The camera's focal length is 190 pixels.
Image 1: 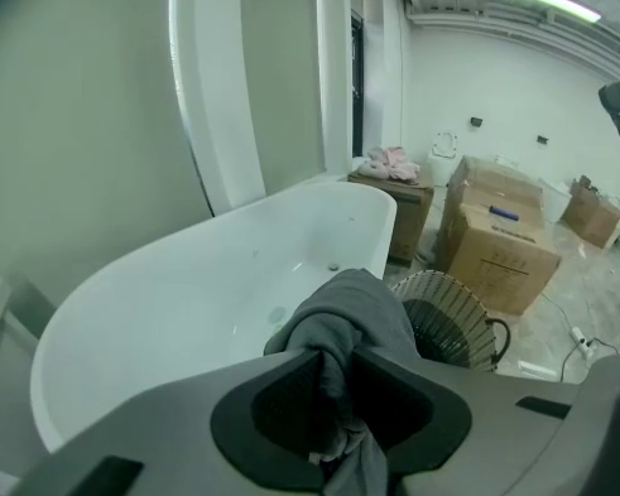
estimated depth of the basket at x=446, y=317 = 58 cm.
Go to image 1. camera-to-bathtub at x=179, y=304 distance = 62 cm.
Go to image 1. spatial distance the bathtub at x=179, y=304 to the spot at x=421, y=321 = 95 cm.
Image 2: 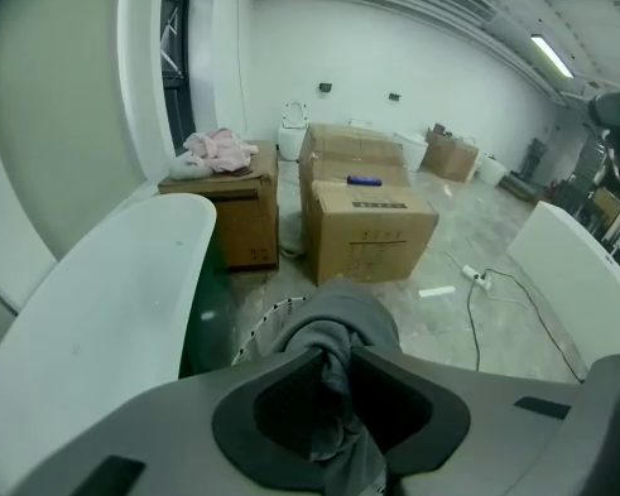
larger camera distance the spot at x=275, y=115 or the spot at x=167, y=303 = The spot at x=275, y=115.
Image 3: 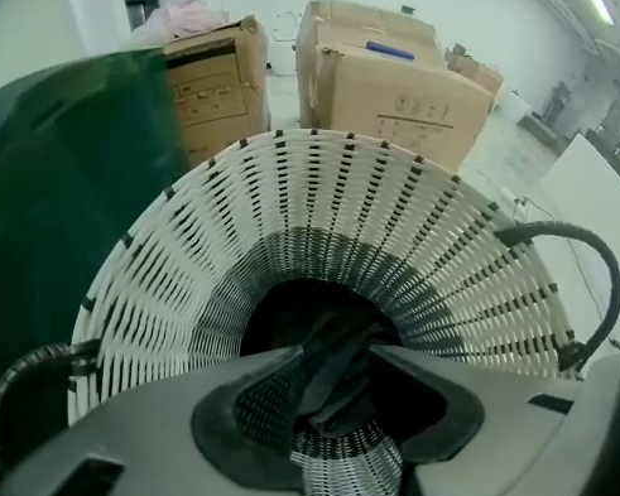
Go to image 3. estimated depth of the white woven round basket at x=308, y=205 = 27 cm.
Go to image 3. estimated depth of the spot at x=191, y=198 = 16 cm.
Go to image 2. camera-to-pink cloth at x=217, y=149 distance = 79 cm.
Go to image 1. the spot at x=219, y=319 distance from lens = 75 cm.
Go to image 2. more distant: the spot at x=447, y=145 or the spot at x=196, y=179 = The spot at x=447, y=145.
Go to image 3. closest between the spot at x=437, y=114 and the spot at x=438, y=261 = The spot at x=438, y=261.
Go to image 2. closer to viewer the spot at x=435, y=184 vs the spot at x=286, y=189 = The spot at x=286, y=189.
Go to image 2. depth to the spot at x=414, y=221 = 77 cm.
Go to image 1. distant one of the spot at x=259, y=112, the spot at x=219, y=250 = The spot at x=259, y=112.
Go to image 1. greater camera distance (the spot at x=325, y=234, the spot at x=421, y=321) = The spot at x=325, y=234.
